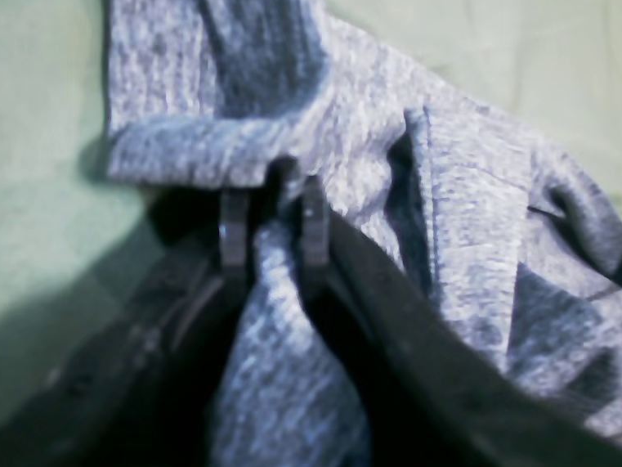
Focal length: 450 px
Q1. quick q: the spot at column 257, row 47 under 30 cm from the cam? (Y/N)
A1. Y.

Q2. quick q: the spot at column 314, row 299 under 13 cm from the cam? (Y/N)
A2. Y.

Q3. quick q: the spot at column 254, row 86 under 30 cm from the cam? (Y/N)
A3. Y.

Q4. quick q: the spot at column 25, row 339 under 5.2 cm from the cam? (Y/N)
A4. N.

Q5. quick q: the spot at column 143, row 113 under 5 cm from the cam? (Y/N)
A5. N.

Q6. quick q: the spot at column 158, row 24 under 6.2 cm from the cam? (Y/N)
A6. N.

